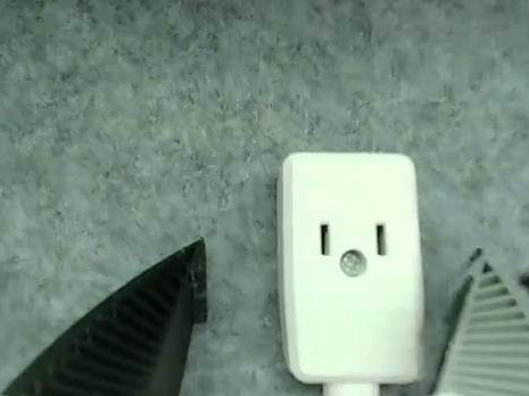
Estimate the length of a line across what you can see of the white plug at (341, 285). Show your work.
Actual size ≈ 3.1 cm
Opposite edges: (279, 286), (422, 285)
Size in the image = √((422 - 279)² + (286 - 285)²) = 143 px
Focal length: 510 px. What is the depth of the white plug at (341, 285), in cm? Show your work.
Distance from the camera = focal length × actual size / size in the image = 510 × 3.1 / 143 = 11.1 cm
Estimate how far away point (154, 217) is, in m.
0.129
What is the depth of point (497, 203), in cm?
12.8
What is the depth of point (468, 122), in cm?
13.2
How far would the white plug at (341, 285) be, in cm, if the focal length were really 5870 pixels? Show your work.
Distance from the camera = focal length × actual size / size in the image = 5870 × 3.1 / 143 = 127.3 cm
